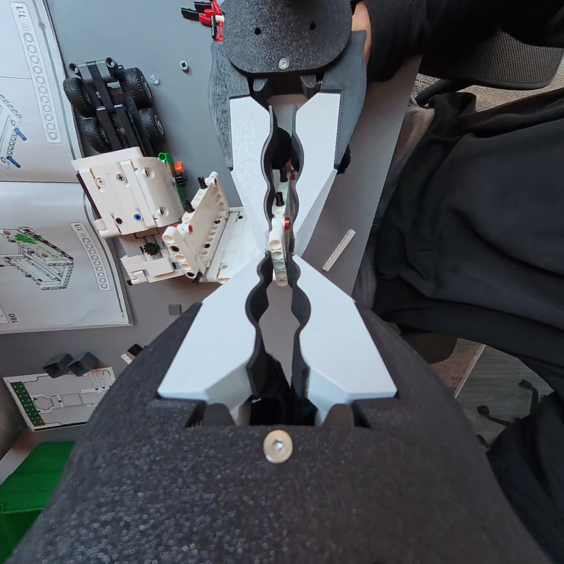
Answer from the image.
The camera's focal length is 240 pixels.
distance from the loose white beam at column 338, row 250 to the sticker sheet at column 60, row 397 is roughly 49 centimeters
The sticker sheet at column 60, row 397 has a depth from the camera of 38 centimeters.
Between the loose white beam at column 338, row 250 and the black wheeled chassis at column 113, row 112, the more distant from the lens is the loose white beam.
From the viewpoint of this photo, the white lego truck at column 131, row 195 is 20 centimeters away.
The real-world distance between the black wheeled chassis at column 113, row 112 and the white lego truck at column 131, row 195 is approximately 10 centimeters.
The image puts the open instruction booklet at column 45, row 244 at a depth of 28 centimeters.
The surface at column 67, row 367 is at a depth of 34 centimeters.
